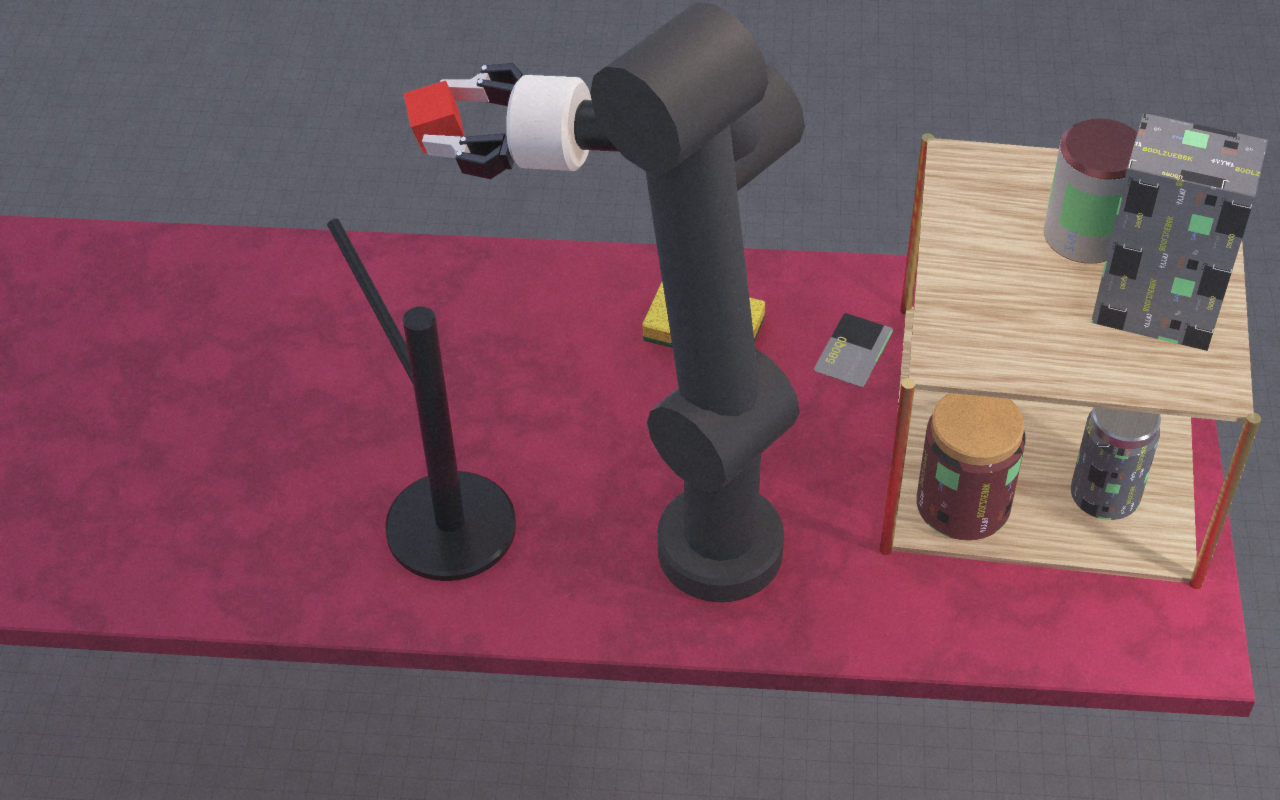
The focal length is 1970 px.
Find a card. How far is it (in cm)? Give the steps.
Location: (853, 350)
Endpoints: (830, 338), (876, 361)
Size in the image = sqrt((876 - 830)**2 + (361 - 338)**2) = 51 px
Actual size ~ 5.2 cm
Depth = focal length * actual size / size in the image = 1970 * 5.2 / 51 = 200.9 cm
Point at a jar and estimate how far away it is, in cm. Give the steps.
Location: (1114, 462)
Endpoints: (1078, 454), (1149, 471)
Size in the image = sqrt((1149 - 1078)**2 + (471 - 454)**2) = 73 px
Actual size ~ 6.4 cm
Depth = focal length * actual size / size in the image = 1970 * 6.4 / 73 = 172.7 cm
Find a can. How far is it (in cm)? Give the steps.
Location: (1088, 188)
Endpoints: (1068, 258), (1103, 119)
Size in the image = sqrt((1103 - 1068)**2 + (258 - 119)**2) = 143 px
Actual size ~ 12.4 cm
Depth = focal length * actual size / size in the image = 1970 * 12.4 / 143 = 170.8 cm
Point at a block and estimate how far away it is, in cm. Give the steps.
Location: (433, 112)
Endpoints: (410, 124), (457, 109)
Size in the image = sqrt((457 - 410)**2 + (124 - 109)**2) = 49 px
Actual size ~ 4.3 cm
Depth = focal length * actual size / size in the image = 1970 * 4.3 / 49 = 172.9 cm
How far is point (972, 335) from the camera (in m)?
1.677
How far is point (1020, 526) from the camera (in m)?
1.833
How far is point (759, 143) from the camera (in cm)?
161.7
